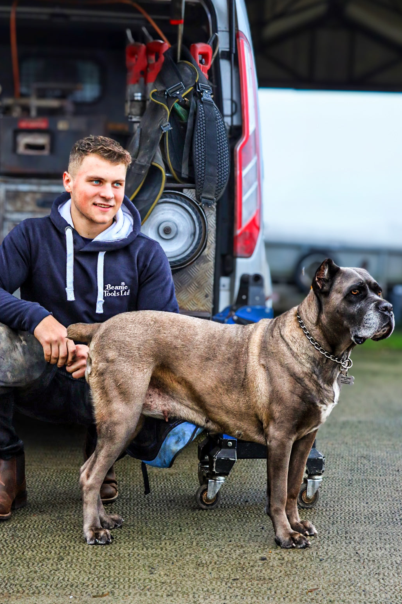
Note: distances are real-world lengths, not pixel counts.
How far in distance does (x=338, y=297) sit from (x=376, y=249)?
9434mm

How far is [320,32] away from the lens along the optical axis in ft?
31.4

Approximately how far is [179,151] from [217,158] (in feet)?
0.74

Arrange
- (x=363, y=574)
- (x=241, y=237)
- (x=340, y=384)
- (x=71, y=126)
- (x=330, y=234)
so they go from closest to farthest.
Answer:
(x=363, y=574) → (x=340, y=384) → (x=241, y=237) → (x=71, y=126) → (x=330, y=234)

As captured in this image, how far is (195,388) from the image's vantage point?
2545mm

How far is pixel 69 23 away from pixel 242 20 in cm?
212

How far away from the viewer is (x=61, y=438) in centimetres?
383

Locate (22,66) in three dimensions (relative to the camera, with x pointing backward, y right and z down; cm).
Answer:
(-579, -159, -209)

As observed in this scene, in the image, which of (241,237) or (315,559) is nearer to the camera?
(315,559)

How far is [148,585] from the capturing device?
6.88 feet

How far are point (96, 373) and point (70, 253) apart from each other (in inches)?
22.5

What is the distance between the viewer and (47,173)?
5333 mm

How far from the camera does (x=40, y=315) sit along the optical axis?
2561 mm

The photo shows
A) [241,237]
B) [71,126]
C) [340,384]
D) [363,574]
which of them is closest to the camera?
[363,574]

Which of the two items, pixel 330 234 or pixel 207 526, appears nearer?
pixel 207 526

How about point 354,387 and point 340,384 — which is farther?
point 354,387

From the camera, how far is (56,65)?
19.1 feet

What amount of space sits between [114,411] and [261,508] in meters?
0.86

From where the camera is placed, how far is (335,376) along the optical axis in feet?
8.25

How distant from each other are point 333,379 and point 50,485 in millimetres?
1421

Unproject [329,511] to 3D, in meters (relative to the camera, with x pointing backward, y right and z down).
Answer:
(-2.81, 0.56, 0.91)

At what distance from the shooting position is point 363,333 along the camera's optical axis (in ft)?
7.85

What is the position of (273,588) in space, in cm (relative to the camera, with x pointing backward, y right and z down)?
(-211, 23, 93)
